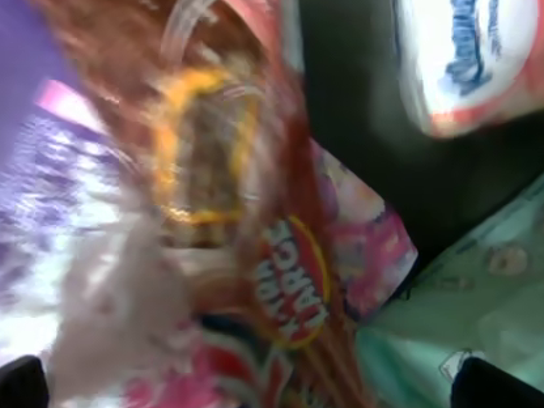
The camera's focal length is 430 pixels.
Question: Relative to my gripper, is the packets located at column 22, row 232 on the left or the right?
Answer: left

Question: How far to the left or right of where the gripper is pointing is the red snack bag located at column 271, row 310 in millimetres? Number only. Use signs: + is right.
Answer: +6

Question: As seen by the hand camera, should the hand move up or down to line up on the packets located at column 22, row 232?
Answer: up

Question: How much more must the gripper move forward for its fingers to be level with the packets located at column 22, row 232 in millimetres? Number only.
Answer: 13

Question: State the up/down offset of the red snack bag located at column 271, row 310 from the gripper's pointing line in the gripper's frame. (Unit: millimetres) Number only. Count up as positive.
Answer: +16

